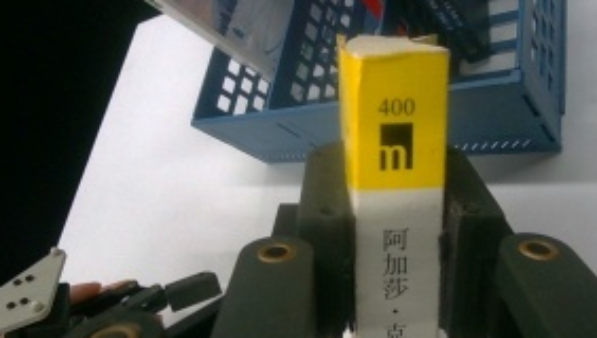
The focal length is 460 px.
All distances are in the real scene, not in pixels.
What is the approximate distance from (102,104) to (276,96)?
1.376m

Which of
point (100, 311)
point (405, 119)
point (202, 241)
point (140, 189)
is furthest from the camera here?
point (140, 189)

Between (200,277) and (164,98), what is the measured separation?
0.970 feet

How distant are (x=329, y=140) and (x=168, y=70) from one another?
361 millimetres

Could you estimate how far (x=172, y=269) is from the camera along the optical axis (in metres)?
0.465

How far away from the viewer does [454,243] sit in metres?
0.077

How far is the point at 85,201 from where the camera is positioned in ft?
2.058

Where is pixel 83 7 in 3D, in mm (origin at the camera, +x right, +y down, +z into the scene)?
(-668, -508, 1475)

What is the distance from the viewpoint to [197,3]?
1.134ft

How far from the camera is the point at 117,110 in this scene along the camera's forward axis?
66.4 centimetres

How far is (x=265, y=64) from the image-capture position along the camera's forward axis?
0.394 metres

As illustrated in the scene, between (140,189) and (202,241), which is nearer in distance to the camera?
(202,241)

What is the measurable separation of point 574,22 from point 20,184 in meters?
1.458

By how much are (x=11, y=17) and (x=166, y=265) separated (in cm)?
120.8

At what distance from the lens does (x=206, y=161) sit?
19.31 inches

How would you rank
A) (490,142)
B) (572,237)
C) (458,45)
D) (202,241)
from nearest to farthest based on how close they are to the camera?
(572,237), (490,142), (458,45), (202,241)

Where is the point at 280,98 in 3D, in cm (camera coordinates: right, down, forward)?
(-1.2, -4.9, 31.9)

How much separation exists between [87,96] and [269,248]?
1.592 m

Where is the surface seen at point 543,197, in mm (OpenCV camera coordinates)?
(145, 17, 261)

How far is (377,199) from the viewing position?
0.258 ft

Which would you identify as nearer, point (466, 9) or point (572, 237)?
point (572, 237)

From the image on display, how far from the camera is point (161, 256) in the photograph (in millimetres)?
484

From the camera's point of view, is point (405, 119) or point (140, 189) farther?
point (140, 189)
